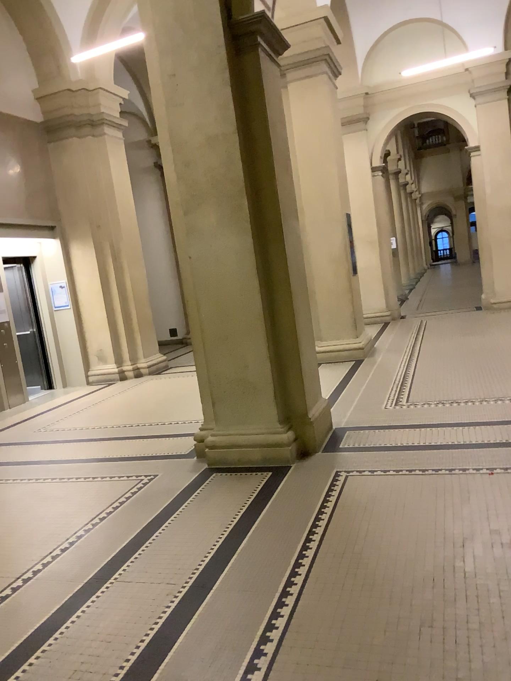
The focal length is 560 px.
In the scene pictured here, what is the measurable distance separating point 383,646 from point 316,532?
3.07ft

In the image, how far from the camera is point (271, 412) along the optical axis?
426 centimetres

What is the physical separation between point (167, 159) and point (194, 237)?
0.62m

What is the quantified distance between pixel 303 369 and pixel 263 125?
1.86 m

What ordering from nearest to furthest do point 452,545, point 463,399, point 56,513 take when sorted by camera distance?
point 452,545 → point 56,513 → point 463,399

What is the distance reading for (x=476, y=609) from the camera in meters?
2.19

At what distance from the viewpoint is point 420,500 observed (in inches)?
126

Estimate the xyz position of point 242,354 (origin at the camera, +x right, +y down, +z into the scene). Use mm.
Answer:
(-91, 157, 4262)

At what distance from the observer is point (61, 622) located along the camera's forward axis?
2549 mm

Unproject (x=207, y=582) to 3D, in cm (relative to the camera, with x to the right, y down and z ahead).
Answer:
(-22, 118, 268)

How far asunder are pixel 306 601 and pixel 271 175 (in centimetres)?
292

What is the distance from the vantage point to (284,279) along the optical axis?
4305mm

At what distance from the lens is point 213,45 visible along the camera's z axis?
3.99m

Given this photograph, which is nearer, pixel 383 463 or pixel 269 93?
pixel 383 463

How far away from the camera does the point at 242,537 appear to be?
307 cm

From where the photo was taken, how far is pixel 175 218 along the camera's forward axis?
4305 mm

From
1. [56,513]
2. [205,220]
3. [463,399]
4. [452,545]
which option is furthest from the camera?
[463,399]

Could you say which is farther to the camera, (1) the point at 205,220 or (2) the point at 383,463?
(1) the point at 205,220

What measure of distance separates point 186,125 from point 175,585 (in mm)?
3085

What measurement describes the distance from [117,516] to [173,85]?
119 inches

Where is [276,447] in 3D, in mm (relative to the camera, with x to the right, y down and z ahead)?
(169, 853, 4230)

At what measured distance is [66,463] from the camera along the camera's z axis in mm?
4941

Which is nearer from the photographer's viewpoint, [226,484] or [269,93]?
[226,484]
